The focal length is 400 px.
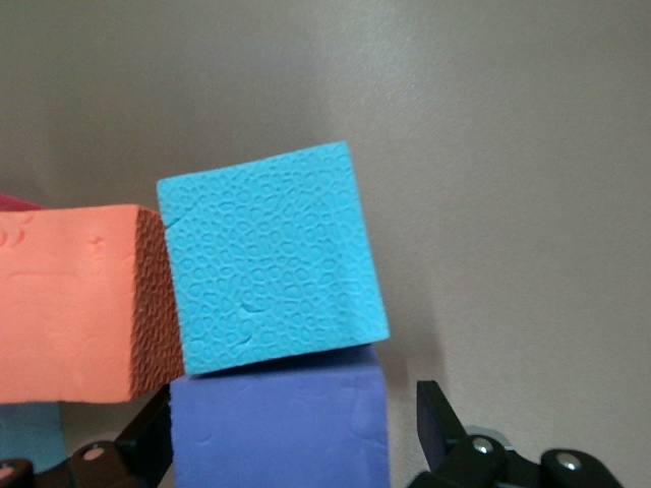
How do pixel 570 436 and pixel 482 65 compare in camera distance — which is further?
pixel 482 65

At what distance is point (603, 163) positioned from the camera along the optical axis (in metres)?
0.177

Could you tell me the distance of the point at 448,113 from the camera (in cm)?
18.2

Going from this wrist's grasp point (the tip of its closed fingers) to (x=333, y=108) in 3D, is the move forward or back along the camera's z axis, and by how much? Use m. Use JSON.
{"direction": "forward", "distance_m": 0.021}

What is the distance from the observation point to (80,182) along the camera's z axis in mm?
185

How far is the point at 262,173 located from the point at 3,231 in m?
0.081

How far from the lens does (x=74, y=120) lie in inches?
7.46

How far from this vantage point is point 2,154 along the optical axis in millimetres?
189

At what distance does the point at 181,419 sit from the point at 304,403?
0.035 metres

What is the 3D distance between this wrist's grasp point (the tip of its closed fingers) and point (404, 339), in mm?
48

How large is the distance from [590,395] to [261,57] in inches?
8.34

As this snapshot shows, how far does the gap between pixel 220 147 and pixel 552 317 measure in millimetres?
167

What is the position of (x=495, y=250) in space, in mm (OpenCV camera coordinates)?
(74, 2, 173)

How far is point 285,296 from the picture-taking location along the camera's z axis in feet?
0.366

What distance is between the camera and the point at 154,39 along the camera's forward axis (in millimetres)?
194

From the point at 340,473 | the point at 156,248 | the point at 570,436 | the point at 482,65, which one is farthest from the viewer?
the point at 482,65

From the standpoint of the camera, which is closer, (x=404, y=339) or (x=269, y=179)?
(x=269, y=179)

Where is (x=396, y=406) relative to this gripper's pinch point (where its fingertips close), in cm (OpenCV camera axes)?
(4.0, 0.8, 0.3)

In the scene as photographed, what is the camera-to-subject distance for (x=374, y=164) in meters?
0.181

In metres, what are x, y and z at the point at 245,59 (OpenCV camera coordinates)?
(-0.040, -0.090, 0.190)

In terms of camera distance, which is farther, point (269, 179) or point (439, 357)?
point (439, 357)

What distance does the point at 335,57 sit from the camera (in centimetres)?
18.8

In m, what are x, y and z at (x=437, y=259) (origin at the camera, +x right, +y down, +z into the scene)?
(0.049, 0.006, 0.174)

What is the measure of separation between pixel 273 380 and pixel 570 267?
0.456ft

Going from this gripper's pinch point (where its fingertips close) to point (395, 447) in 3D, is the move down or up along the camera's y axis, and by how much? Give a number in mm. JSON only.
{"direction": "down", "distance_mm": 25}

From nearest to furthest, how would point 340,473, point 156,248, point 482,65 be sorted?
point 340,473
point 156,248
point 482,65

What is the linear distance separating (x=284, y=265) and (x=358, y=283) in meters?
0.022
